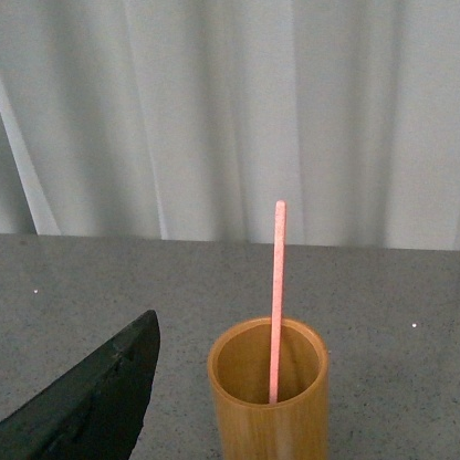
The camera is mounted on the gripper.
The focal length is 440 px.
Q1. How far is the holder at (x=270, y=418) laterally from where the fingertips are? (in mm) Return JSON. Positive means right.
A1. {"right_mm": -24}

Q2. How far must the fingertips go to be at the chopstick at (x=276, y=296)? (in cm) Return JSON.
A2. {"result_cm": 21.6}

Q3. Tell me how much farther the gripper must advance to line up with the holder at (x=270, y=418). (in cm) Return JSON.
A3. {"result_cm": 9.3}

